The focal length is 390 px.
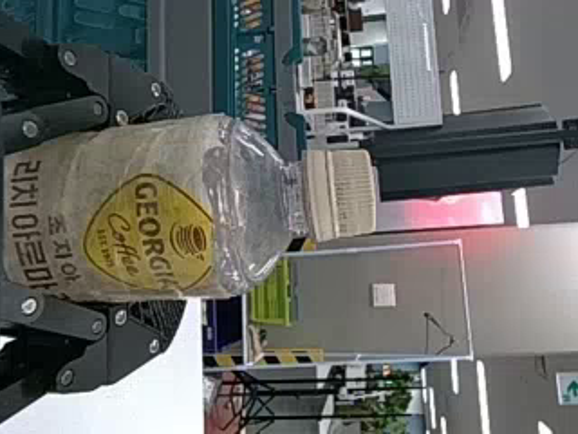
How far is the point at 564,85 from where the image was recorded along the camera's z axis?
2.91 meters

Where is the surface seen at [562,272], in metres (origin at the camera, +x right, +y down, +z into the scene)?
(1.474, 0.298, 1.960)

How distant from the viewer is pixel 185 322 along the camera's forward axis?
0.72 metres

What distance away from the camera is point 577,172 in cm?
271.0

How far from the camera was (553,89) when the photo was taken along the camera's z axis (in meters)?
3.07

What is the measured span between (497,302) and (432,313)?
0.35 meters

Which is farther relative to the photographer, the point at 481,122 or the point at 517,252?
the point at 517,252

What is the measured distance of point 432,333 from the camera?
6.880ft

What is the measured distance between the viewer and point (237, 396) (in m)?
2.82

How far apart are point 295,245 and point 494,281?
1.13m

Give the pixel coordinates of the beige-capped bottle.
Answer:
(255, 199)

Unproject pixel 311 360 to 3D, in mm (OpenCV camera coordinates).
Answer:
(128, 790, 2157)

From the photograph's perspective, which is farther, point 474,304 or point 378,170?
point 474,304

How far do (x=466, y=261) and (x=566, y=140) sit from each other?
35.68 inches

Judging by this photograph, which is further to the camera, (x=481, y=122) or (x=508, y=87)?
(x=508, y=87)

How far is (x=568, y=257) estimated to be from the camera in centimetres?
196.0

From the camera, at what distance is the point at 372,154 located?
4.946ft

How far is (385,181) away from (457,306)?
977 mm
